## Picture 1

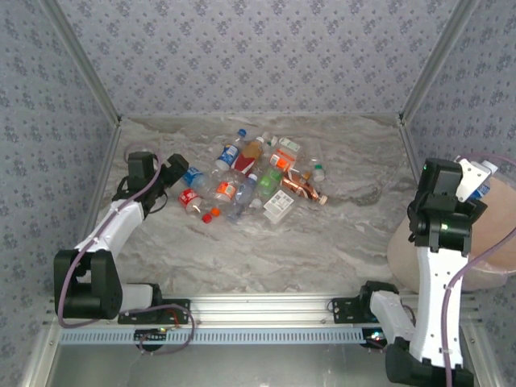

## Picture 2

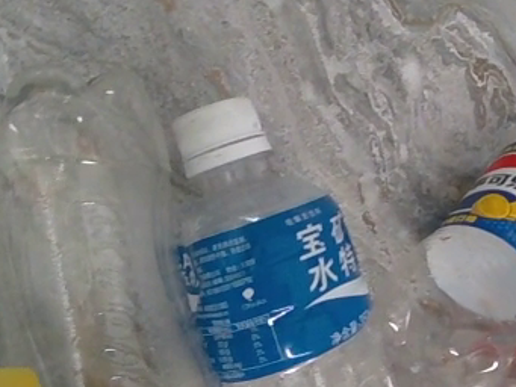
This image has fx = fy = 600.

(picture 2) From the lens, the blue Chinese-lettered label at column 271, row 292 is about 18.4 cm away.
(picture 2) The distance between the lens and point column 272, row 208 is 18.8 cm.
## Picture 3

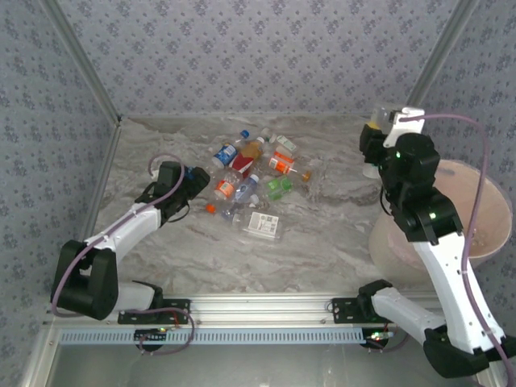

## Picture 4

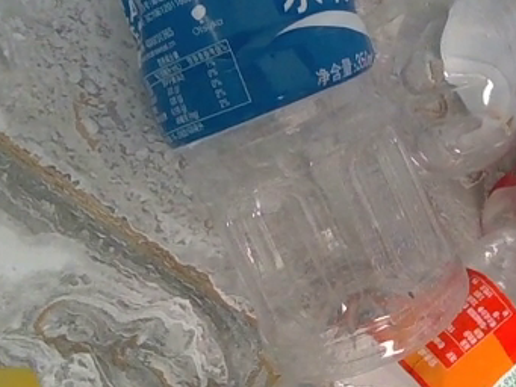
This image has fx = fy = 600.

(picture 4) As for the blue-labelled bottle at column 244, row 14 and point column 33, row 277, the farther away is point column 33, row 277.
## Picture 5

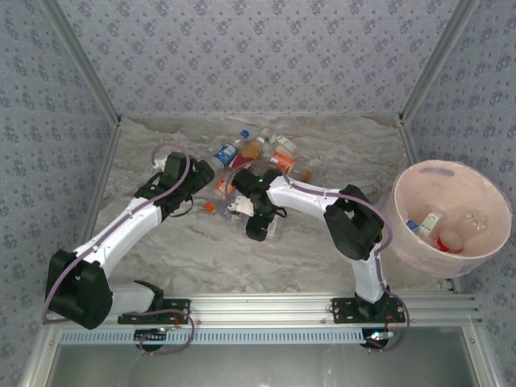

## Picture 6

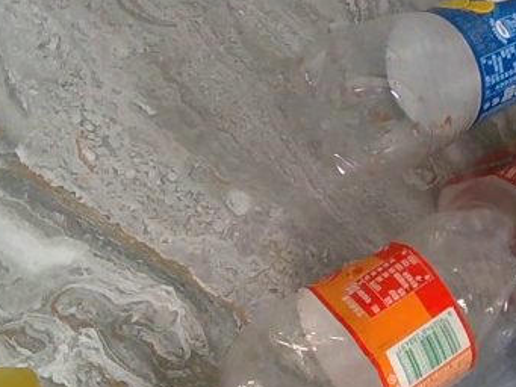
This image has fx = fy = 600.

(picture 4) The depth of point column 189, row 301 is 18.7 cm.
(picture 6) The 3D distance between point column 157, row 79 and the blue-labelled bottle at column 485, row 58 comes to 13.3 cm.
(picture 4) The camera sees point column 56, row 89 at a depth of 17.3 cm.
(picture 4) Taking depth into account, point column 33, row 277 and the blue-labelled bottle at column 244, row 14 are 9.1 cm apart.
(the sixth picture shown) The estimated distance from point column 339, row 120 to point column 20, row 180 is 11.8 cm.
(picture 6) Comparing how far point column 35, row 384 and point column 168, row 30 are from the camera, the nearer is point column 35, row 384.
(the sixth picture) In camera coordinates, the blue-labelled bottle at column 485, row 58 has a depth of 23.1 cm.
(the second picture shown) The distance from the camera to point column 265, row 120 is 26.4 cm.
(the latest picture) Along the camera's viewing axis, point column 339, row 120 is 22.0 cm out.
